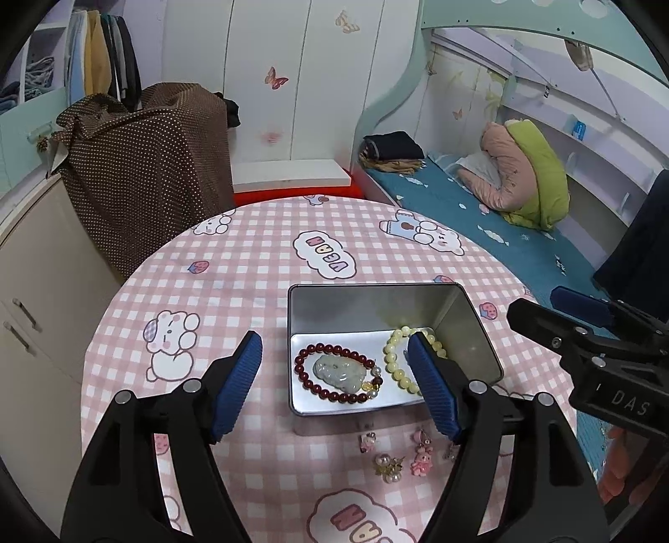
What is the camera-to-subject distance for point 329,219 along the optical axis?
37.1cm

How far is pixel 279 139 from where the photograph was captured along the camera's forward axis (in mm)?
1287

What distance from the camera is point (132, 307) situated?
0.215 metres

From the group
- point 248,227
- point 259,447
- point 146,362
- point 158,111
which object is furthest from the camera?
point 158,111

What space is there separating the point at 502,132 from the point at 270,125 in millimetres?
1312

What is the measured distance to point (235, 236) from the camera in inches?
12.64

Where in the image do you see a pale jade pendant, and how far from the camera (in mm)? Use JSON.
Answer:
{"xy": [338, 372], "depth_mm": 196}

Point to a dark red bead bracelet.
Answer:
(306, 379)

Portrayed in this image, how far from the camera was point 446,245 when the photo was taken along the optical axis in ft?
1.183

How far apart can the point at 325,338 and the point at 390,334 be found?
0.063 metres

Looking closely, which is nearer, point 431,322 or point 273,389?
point 273,389

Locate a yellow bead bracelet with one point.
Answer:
(392, 359)

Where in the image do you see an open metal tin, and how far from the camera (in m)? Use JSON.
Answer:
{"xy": [376, 309], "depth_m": 0.211}

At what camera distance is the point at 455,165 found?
1392 mm

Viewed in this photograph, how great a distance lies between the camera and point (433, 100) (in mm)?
1299

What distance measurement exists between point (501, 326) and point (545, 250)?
3.766 ft

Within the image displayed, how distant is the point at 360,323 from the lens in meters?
0.223

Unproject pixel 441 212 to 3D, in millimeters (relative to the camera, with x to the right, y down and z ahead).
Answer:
(469, -251, 1049)

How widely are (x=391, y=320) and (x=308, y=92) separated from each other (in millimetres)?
1365

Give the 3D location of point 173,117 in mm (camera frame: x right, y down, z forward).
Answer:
(-414, -389, 475)
